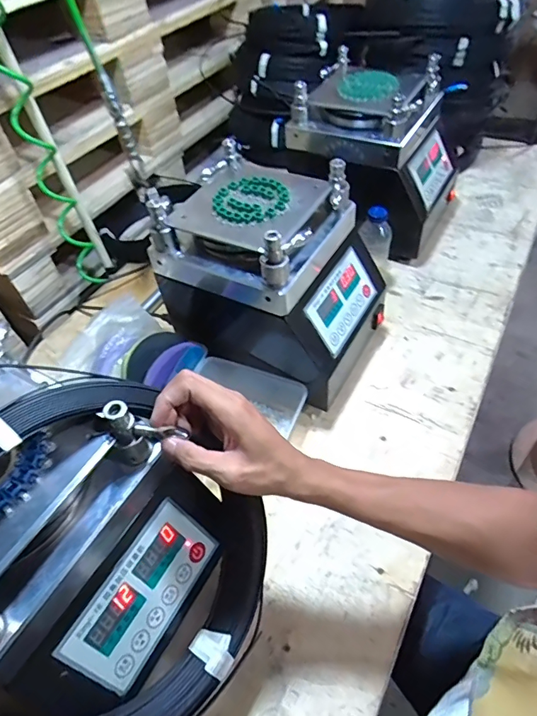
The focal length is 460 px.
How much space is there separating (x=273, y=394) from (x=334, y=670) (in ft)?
1.178

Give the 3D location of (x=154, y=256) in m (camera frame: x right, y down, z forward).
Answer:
(-0.158, -0.141, 0.634)

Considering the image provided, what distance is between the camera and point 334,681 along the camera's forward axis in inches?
19.46

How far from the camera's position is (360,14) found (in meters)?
1.030

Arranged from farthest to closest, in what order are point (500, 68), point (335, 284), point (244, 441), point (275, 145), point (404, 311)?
point (275, 145), point (500, 68), point (404, 311), point (335, 284), point (244, 441)

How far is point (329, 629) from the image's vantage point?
1.728 ft

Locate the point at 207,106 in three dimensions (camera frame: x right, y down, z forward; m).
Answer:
(-0.172, -0.711, 1.287)

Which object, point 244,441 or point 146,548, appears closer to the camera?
point 244,441

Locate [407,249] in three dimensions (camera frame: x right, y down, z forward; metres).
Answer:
(0.274, -0.213, 0.899)

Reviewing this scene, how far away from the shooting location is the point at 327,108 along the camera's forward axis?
2.600 feet

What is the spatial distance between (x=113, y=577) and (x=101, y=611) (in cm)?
2.8

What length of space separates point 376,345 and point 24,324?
0.735 metres

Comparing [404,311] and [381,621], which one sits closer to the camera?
[381,621]

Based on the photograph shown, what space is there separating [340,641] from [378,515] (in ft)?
0.732

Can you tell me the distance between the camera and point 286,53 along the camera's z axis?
40.84 inches

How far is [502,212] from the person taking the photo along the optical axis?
99.7cm

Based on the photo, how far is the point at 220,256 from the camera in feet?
1.983

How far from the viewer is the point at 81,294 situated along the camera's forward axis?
103.3 centimetres

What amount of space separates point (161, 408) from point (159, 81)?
0.944 metres

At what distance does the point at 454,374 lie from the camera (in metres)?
0.743

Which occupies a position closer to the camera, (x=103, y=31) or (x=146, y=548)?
(x=146, y=548)

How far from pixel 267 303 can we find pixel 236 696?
17.28 inches

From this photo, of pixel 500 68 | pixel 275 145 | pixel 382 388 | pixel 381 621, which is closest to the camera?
pixel 381 621
